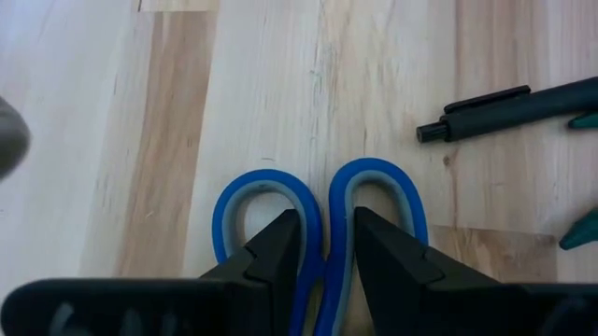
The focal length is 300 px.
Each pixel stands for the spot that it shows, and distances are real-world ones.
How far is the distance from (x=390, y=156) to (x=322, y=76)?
0.116 feet

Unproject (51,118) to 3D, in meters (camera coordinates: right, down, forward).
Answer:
(-0.091, -0.019, 0.110)

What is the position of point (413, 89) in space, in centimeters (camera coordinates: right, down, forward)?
(3.7, -2.7, 9.9)

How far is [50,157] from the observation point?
0.355ft

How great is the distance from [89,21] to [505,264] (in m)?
0.167

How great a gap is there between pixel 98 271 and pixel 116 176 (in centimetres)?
3.3

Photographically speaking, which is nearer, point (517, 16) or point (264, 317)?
point (264, 317)

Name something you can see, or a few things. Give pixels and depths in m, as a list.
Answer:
- black pen [504,106]: 0.093 m

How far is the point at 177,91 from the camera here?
106 millimetres

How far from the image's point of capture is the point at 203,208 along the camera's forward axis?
0.337 ft

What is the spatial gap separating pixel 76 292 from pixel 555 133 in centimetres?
12.4

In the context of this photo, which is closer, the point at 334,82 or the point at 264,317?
the point at 264,317

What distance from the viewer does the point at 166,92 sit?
10.6cm

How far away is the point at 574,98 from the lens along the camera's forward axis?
0.299ft

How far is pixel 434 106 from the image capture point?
0.098 m

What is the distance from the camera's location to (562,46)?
0.310ft

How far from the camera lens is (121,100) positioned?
0.108 meters
